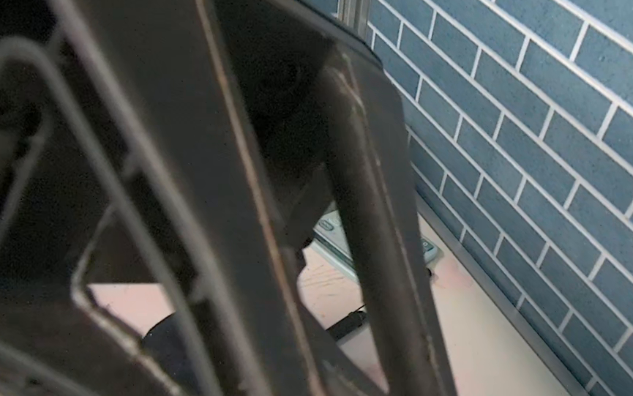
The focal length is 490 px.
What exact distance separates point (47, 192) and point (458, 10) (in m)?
0.568

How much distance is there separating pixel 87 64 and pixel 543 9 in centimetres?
49.0

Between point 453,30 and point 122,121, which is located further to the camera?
point 453,30

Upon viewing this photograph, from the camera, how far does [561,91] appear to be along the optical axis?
453 millimetres

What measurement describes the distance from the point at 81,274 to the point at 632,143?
0.438m

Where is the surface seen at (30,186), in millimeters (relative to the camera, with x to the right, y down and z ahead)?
(-36, -1, 80)

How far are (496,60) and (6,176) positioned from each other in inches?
20.61

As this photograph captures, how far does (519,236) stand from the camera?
54.1 cm

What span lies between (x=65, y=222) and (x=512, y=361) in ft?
1.649

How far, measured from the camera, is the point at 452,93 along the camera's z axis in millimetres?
606

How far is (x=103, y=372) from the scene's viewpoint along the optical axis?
0.252 feet

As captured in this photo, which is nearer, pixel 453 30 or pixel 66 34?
pixel 66 34

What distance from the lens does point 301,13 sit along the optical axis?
0.088 meters

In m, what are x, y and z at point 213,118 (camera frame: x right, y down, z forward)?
(-0.012, -0.009, 0.070)

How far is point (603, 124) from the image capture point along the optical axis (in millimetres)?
415

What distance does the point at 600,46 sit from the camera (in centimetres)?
40.6

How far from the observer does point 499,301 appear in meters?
0.575

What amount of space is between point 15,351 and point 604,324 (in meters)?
0.510

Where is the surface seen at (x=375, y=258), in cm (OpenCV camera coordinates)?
(1.0, 0.9, 7.9)

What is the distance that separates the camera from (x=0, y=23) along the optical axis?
0.074m
